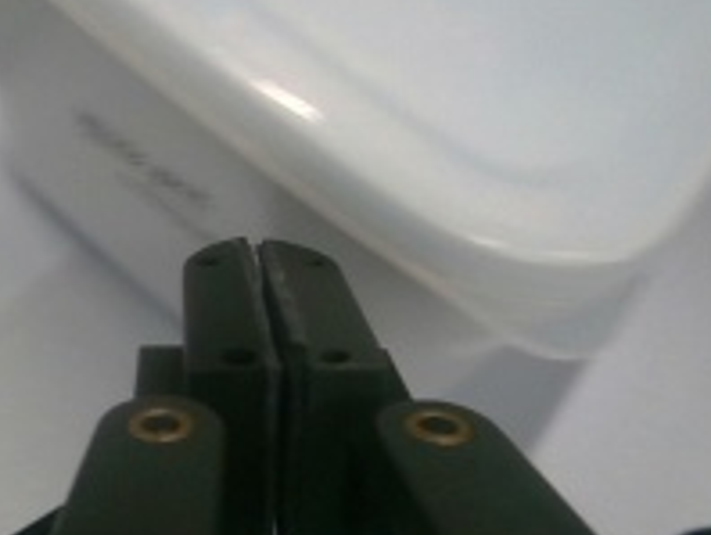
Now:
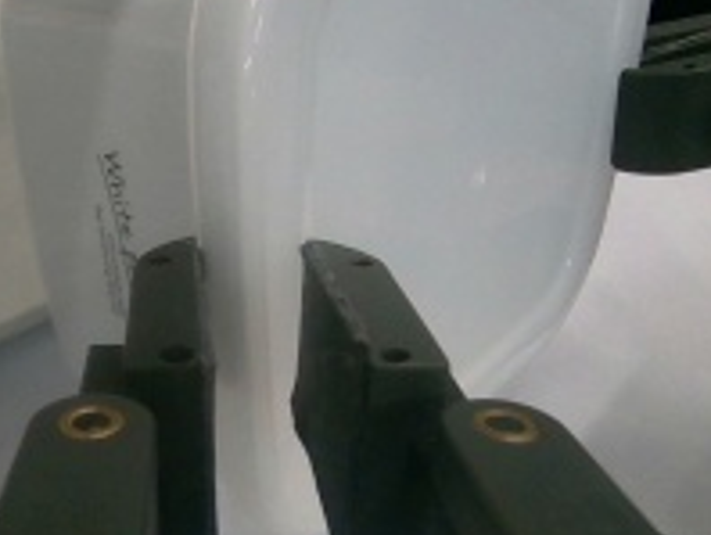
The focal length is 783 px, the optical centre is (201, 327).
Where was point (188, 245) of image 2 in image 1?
moved
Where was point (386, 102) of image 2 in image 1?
out of view
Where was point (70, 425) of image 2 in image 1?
on the gripper
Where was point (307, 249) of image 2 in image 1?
moved
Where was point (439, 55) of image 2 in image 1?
out of view
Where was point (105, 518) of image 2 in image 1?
on the gripper
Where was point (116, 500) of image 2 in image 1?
on the gripper
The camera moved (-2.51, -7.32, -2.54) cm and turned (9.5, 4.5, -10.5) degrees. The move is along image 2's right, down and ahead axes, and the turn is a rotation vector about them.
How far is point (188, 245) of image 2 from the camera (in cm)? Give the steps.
Match in image 1: it moved, so can't triangulate
Depth ≈ 10.8 cm
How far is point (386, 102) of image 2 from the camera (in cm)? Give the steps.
Match in image 1: out of view, so can't triangulate
Depth ≈ 13.5 cm
